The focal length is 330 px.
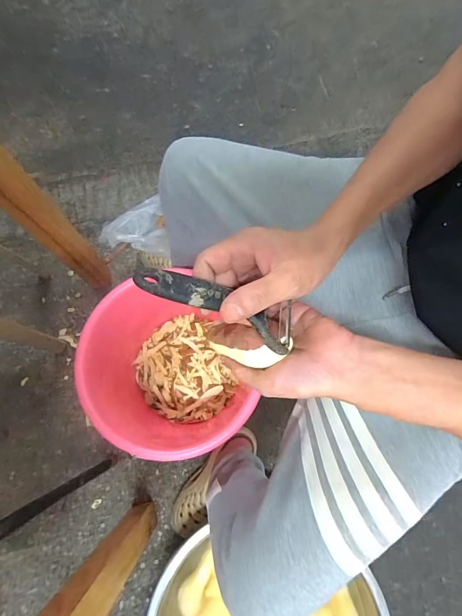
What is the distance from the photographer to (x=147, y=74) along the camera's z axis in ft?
4.11

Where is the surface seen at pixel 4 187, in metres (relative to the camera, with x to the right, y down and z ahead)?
(-0.376, -0.199, 0.549)

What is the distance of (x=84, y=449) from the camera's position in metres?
0.91

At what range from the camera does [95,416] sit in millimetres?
574

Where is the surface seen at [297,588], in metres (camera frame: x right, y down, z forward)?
(0.071, 0.299, 0.353)

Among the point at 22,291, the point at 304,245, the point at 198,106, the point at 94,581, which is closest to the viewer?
the point at 304,245

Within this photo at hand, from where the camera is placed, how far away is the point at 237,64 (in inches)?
48.85

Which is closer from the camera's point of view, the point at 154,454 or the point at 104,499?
the point at 154,454

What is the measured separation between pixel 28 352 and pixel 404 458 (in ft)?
3.27

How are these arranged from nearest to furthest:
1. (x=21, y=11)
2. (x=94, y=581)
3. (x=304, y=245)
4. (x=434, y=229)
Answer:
(x=304, y=245) → (x=434, y=229) → (x=94, y=581) → (x=21, y=11)

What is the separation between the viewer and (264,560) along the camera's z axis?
36.4cm

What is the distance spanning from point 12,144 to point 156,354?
3.105ft

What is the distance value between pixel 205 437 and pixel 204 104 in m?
1.13

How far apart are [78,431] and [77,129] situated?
1.02m

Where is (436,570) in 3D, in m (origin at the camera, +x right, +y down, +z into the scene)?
(0.518, 0.663, 0.836)

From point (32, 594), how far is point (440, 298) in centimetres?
110.5

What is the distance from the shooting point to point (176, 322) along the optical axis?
0.88 m

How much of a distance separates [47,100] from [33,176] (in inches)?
15.75

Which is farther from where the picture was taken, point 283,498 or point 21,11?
point 21,11

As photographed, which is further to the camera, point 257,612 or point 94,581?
point 94,581

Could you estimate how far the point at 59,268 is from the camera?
1020 mm

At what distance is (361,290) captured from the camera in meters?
0.43

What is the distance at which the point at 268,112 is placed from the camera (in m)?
1.18
